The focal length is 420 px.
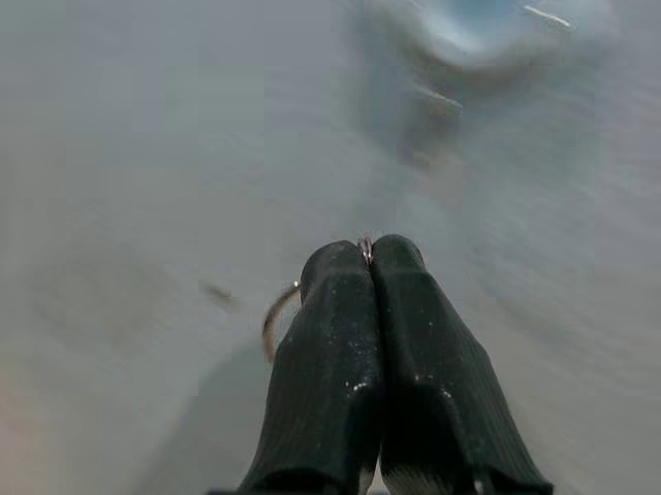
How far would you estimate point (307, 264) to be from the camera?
0.111 m

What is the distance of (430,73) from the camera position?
98 millimetres

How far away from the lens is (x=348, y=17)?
0.341 ft

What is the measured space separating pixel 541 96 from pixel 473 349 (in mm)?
59

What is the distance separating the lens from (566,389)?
0.341 feet

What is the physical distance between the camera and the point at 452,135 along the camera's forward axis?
0.331 feet

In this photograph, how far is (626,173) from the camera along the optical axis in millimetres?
90

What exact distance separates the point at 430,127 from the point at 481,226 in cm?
2.7

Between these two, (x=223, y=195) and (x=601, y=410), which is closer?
(x=601, y=410)

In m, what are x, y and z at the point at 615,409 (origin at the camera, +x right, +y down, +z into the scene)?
(0.068, 0.041, 0.101)

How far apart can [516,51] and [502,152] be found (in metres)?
0.022

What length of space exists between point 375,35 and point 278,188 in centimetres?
4.8

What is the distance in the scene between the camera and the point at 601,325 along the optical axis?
98 millimetres

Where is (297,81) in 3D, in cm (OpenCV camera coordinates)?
(-0.9, -4.2, 11.4)

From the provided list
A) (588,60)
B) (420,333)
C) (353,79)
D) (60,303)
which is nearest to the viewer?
(420,333)

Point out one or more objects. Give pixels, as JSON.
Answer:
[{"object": "thin key ring", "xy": [274, 312]}]

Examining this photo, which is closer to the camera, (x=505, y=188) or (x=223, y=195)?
(x=505, y=188)

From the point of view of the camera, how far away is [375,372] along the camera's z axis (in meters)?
0.060
